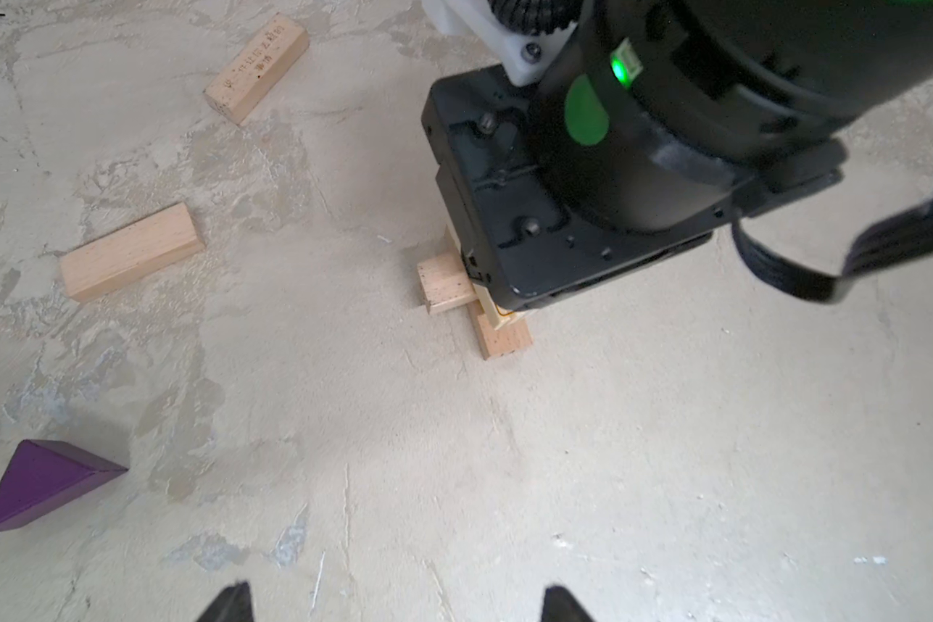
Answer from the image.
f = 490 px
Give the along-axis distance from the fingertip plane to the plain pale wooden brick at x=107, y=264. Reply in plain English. The approach-axis offset between the TCP and the plain pale wooden brick at x=107, y=264 is 191 mm.
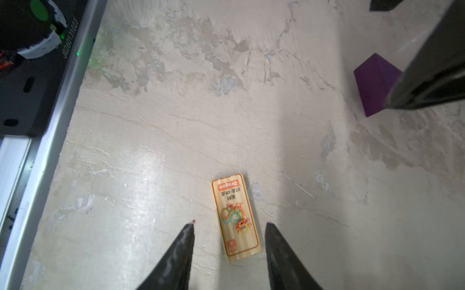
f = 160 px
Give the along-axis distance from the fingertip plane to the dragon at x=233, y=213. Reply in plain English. The approach-axis offset between the TCP and the dragon at x=233, y=213 is 34 mm.
